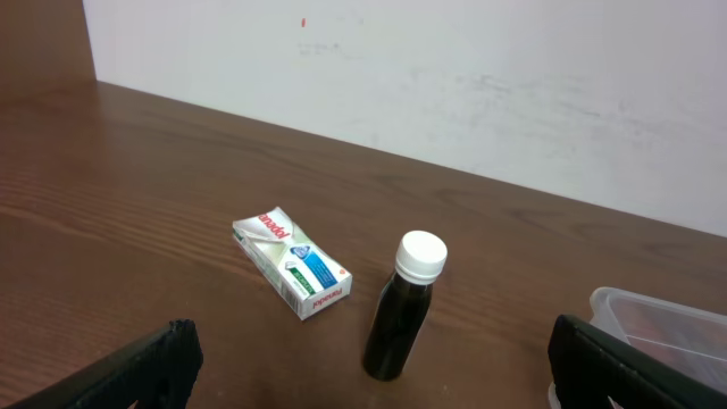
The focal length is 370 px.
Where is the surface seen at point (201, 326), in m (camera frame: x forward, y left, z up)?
(0.275, 0.123, -0.091)

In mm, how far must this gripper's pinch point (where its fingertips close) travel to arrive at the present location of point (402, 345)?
165

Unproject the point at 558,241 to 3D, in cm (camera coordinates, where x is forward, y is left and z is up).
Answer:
(48.1, -25.2, -4.7)

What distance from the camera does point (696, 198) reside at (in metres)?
0.569

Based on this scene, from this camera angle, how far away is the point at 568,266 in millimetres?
438

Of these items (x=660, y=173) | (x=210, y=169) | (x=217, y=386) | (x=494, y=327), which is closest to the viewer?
(x=217, y=386)

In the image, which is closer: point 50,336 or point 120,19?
point 50,336

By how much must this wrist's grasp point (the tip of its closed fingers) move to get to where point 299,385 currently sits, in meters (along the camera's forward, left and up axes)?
(0.156, 0.045, -0.089)

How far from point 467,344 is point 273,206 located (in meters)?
0.252

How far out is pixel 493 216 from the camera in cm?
50.3

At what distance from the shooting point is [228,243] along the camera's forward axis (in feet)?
1.175

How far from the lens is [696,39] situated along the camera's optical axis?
1.542 feet

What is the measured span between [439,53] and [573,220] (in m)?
0.313

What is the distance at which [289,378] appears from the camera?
0.254m

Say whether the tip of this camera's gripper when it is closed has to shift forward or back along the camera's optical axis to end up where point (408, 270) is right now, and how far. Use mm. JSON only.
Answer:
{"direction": "forward", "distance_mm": 127}

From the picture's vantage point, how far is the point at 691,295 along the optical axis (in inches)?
17.12

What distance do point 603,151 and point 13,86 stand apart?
862mm

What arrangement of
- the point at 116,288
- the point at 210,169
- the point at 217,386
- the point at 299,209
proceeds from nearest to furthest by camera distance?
the point at 217,386, the point at 116,288, the point at 299,209, the point at 210,169

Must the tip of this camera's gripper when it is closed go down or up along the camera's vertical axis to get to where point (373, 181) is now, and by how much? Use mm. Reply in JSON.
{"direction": "up", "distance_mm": 68}

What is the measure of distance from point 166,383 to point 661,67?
0.643m

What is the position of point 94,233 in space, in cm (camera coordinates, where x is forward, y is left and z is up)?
(33.4, 24.8, -2.5)

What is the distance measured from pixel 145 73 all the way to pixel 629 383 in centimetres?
73.5

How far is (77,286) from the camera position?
0.927 feet

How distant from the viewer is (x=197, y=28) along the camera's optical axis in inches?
22.22

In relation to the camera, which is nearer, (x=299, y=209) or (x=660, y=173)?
(x=299, y=209)

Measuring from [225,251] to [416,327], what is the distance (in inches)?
7.90
